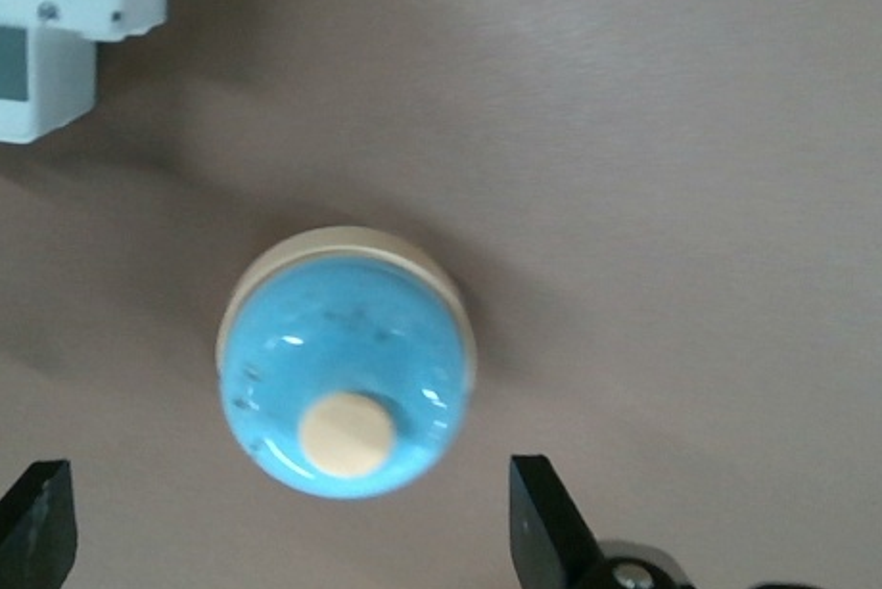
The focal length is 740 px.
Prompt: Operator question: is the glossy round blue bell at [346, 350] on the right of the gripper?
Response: yes

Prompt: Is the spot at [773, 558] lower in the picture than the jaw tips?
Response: Yes.

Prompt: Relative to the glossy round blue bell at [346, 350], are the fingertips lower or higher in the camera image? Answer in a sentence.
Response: In the camera image, the fingertips appear lower than the glossy round blue bell at [346, 350].

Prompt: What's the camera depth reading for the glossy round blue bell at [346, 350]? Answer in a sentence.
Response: The glossy round blue bell at [346, 350] is at a depth of 0.159 m.

